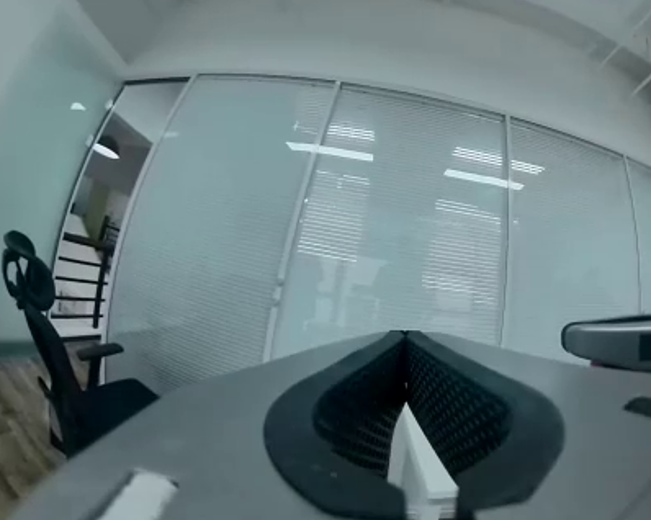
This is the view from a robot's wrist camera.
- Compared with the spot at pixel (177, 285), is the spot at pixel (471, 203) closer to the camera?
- Yep
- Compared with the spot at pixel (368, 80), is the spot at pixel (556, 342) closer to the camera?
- Yep
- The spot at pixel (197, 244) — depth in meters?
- Roughly 1.33 m
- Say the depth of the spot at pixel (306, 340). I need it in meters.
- Roughly 1.20 m
